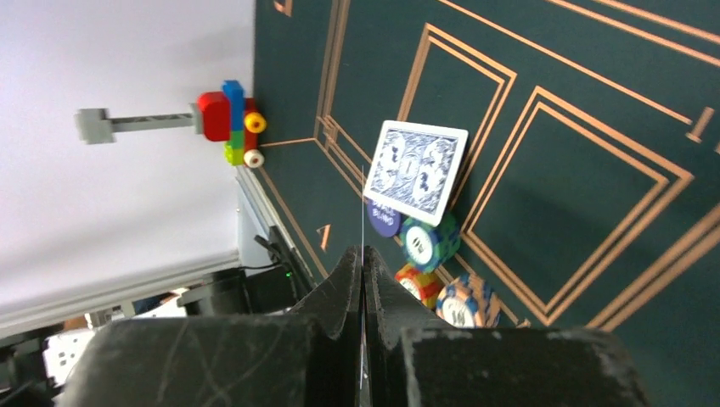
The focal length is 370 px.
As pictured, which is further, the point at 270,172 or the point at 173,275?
the point at 173,275

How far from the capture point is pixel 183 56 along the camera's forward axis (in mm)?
534

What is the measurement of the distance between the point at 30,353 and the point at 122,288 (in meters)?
0.30

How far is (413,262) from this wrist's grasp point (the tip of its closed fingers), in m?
0.12

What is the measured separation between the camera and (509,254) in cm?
22.2

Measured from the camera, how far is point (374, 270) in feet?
0.37

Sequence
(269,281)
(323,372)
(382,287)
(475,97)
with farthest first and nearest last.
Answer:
(269,281)
(475,97)
(382,287)
(323,372)

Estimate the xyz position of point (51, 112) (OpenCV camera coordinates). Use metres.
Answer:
(-0.431, -0.132, 0.498)

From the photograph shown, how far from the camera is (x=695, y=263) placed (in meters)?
0.15

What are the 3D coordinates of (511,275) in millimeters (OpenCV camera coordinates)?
(88, 41, 224)

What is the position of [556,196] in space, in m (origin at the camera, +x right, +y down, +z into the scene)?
(0.098, -0.006, 0.189)

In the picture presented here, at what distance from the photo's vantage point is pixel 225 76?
586 mm

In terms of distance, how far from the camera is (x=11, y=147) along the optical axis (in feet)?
1.65

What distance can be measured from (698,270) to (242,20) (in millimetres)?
582

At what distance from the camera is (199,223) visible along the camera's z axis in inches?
30.04

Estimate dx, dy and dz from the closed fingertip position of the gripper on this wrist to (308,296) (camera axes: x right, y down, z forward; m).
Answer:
(-0.013, -0.004, -0.054)

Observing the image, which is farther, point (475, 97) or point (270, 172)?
point (270, 172)

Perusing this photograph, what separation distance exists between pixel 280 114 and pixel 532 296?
38.7cm

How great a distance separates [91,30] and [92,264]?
0.44 m

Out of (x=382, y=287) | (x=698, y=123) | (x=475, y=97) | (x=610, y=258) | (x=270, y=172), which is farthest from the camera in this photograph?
(x=270, y=172)

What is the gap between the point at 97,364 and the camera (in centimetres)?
3.1

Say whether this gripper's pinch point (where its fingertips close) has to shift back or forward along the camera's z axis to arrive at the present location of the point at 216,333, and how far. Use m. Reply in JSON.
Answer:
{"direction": "back", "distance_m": 0.115}

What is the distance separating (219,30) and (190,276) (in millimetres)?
534

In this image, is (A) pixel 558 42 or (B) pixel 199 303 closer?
(A) pixel 558 42

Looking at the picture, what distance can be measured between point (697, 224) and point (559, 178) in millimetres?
58

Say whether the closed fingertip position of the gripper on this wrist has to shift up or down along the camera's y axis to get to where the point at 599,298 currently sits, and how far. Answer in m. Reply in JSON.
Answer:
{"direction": "down", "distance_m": 0.019}

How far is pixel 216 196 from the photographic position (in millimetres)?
739
